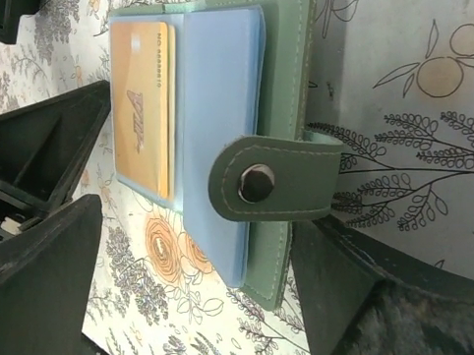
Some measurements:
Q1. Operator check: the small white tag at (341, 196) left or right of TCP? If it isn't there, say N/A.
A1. N/A

